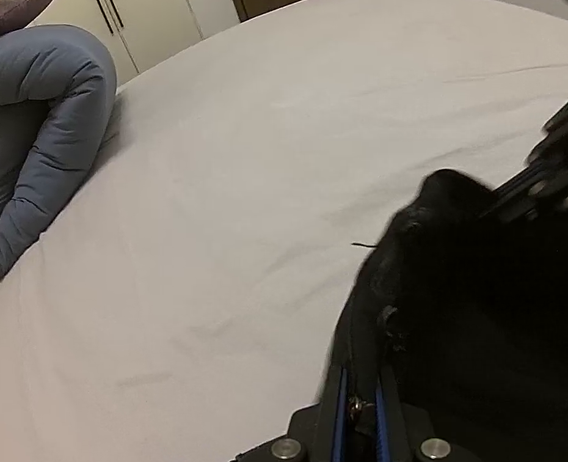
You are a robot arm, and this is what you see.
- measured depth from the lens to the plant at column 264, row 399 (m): not in view
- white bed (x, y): column 237, row 191
